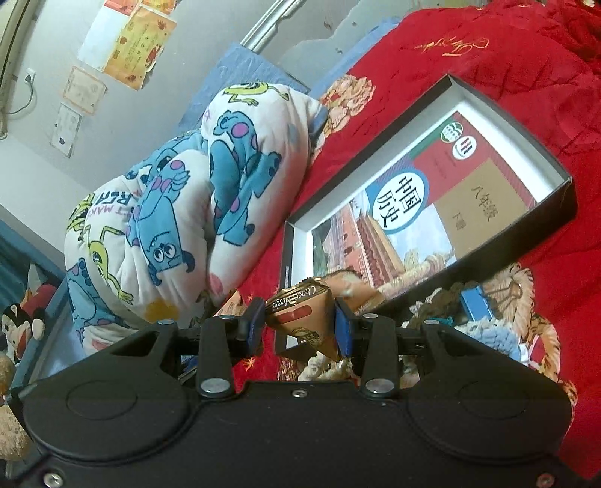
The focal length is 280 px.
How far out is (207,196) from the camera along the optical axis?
0.56 meters

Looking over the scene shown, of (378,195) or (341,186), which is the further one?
(341,186)

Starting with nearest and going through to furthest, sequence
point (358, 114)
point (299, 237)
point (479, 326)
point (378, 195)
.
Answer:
point (479, 326) < point (378, 195) < point (299, 237) < point (358, 114)

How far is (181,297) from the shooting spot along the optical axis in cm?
57.0

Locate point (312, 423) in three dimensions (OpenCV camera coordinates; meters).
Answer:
(0.003, 0.036, 0.045)

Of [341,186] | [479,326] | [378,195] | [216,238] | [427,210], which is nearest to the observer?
[479,326]

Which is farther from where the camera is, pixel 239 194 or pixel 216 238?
pixel 216 238

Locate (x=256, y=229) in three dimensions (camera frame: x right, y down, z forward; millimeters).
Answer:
(-81, -13, 535)

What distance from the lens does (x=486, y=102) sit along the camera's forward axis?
8.02 inches

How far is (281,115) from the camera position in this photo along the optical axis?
54.3 cm

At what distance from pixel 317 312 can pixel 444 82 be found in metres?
0.31

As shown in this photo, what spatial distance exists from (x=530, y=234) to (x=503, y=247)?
0.02 meters

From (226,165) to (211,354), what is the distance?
493mm

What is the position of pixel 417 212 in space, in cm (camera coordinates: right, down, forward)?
(12.0, -2.5, 26.6)

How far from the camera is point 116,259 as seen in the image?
1.758 feet

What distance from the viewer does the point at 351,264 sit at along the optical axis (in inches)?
12.57

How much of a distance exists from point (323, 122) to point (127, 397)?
2.224 feet

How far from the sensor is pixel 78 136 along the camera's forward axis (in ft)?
3.67

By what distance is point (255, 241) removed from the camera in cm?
54.4

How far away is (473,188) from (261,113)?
435 mm

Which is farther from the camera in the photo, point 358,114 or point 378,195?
point 358,114

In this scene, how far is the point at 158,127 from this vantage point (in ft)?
3.86

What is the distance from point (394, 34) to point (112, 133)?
53.16 inches
